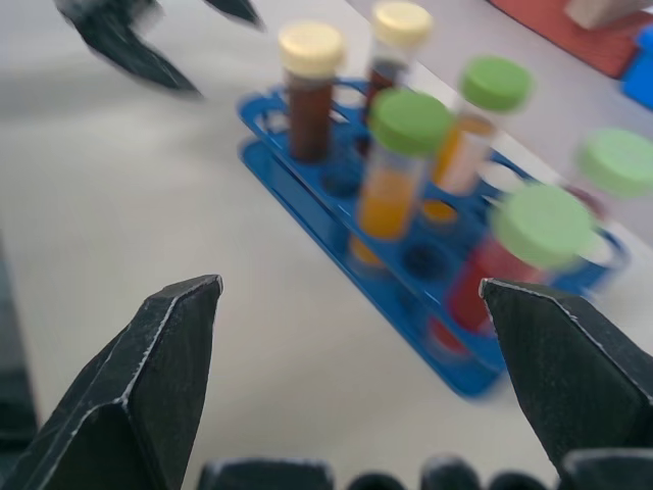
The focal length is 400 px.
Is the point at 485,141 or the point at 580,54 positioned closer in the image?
the point at 485,141

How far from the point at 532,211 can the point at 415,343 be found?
112 millimetres

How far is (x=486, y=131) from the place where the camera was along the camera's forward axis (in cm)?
21.4

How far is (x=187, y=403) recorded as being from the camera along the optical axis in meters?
0.08

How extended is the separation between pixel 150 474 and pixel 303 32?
0.21 m

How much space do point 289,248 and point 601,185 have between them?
17.5cm

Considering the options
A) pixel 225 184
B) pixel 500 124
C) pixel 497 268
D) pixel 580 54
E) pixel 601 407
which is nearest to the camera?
pixel 601 407

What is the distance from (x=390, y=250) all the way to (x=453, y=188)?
67 millimetres

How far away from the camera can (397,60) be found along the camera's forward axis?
0.24 meters

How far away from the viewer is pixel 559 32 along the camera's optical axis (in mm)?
451

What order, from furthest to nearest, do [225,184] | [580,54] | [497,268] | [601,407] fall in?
[580,54] > [225,184] > [497,268] > [601,407]

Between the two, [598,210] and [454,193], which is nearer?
[598,210]

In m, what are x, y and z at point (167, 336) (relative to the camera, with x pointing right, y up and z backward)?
(-0.027, -0.016, -0.068)

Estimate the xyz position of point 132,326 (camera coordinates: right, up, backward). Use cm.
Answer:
(-3.3, -1.4, -6.9)

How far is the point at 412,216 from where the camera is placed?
232 millimetres

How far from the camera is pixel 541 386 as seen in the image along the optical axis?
0.08 m

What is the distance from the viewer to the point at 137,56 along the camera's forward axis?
24.4cm

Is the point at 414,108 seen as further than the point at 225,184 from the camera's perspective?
No

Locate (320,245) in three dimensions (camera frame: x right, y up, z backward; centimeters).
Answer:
(-0.2, -0.1, -27.0)

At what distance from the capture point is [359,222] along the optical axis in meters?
0.22

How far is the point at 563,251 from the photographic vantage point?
0.466ft

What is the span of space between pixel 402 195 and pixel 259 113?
12.5 cm

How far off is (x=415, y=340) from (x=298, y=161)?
0.13 m
